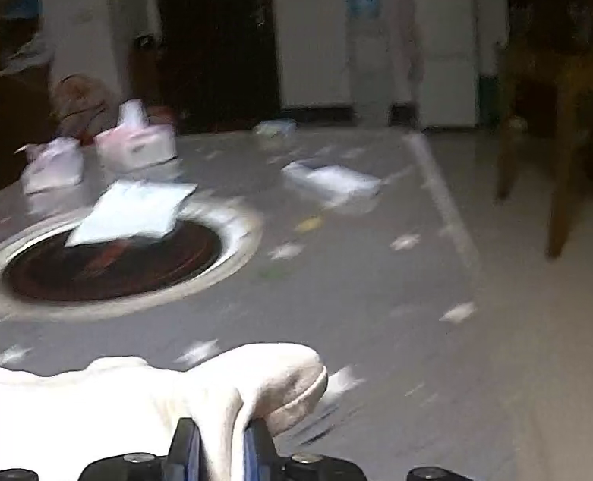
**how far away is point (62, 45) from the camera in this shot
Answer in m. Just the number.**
4.02

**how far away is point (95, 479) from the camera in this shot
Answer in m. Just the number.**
0.08

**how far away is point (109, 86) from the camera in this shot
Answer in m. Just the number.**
4.14

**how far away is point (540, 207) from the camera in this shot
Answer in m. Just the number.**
2.70

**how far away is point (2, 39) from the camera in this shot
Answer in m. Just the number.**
3.52

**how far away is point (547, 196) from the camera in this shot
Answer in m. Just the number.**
2.84

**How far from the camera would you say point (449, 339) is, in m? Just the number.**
0.37

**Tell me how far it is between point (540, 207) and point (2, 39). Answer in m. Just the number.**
3.68

